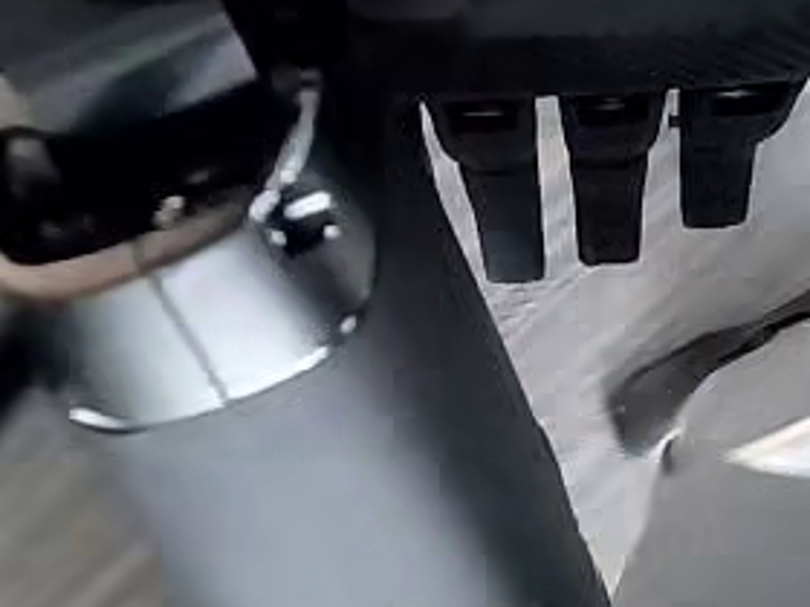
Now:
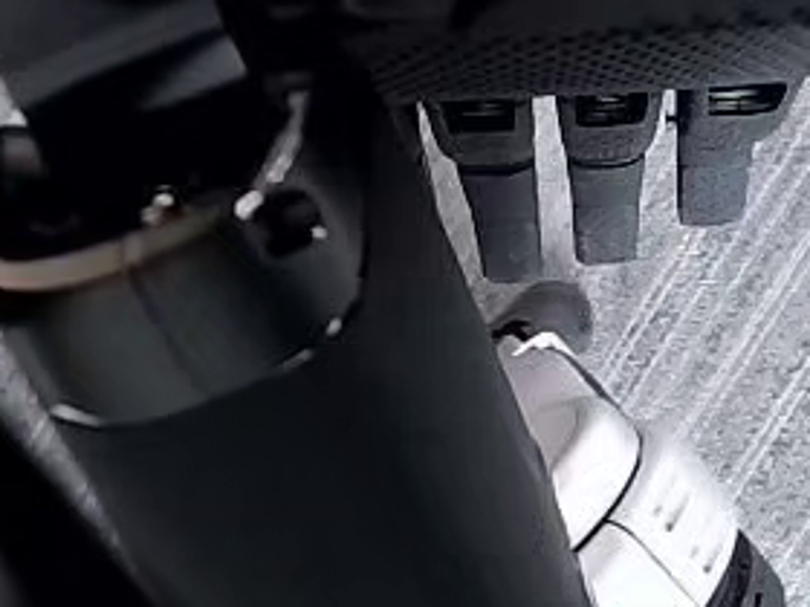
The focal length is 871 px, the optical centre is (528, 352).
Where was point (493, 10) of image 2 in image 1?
on the gripper
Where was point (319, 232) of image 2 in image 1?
on the gripper
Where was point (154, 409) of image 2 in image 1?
on the gripper
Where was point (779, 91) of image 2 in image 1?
on the gripper
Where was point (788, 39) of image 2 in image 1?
on the gripper
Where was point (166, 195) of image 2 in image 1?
on the gripper
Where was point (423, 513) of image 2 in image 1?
on the gripper
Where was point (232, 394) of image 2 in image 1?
on the gripper
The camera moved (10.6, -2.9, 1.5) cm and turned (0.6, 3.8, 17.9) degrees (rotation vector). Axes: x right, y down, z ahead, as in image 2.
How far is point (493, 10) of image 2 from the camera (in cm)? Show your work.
Match in image 1: it moves with the camera, so can't triangulate
Depth ≈ 6.3 cm
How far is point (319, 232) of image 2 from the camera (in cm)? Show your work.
Match in image 1: it moves with the camera, so can't triangulate
Depth ≈ 6.2 cm
